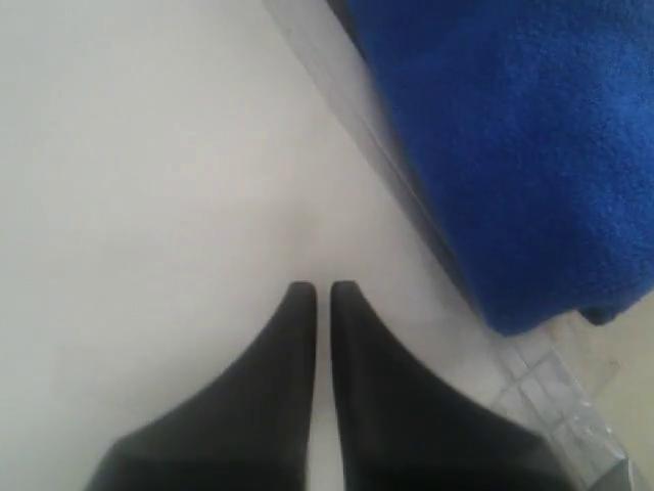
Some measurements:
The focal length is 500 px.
spatial distance the spot at (144, 74) to the blue cloth at (511, 153) (cm) = 9.9
depth at the blue cloth at (511, 153) (cm) = 12.4
the spot at (72, 70) depth from viewpoint (cm) = 13.6
the spot at (88, 368) depth estimate (cm) = 13.0
viewer distance to the spot at (473, 120) (cm) = 12.7
measured depth of the spot at (144, 74) (cm) = 13.8
